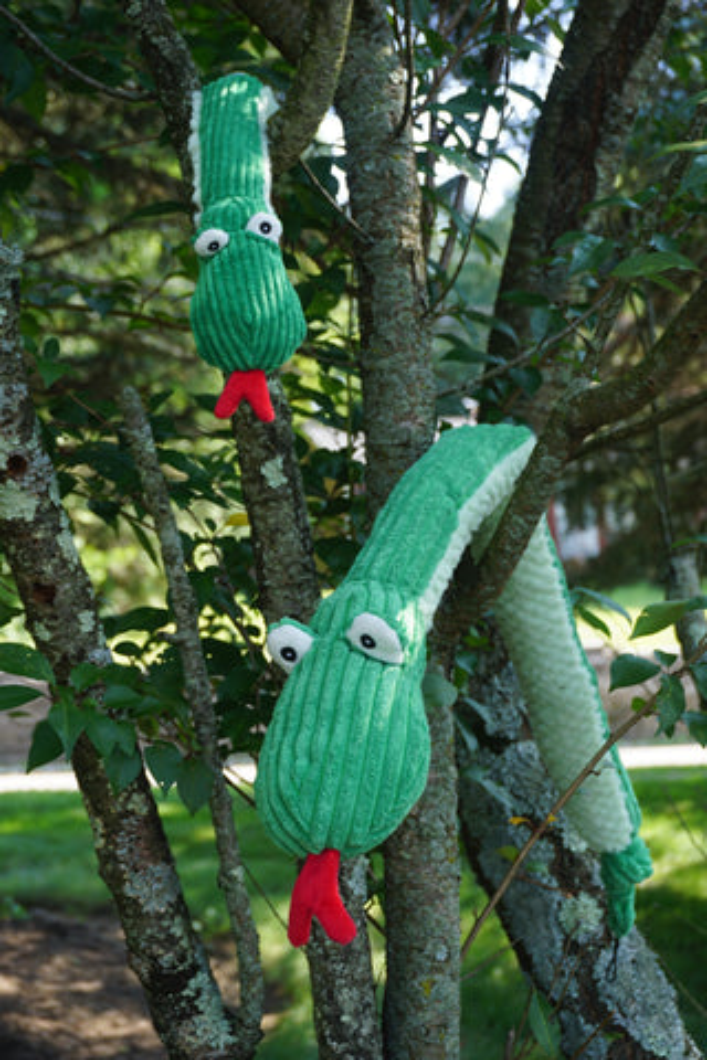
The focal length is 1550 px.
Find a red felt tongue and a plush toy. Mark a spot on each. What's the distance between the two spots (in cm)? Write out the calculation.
Red felt tongue: at (319, 902), depth ≈ 77.5 cm
Plush toy: at (381, 672), depth ≈ 80.2 cm
Difference across the image ≈ 11.7 cm
Depth difference = 80.2 - 77.5 = 2.7 cm
Straight-line distance = √(difference across the image² + depth difference²) = √(11.7² + 2.7²) = 12.0 cm
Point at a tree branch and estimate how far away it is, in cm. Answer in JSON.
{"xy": [199, 718], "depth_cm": 102.6}
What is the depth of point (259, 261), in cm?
83.2
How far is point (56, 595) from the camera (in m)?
1.01
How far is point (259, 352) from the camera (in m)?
0.83
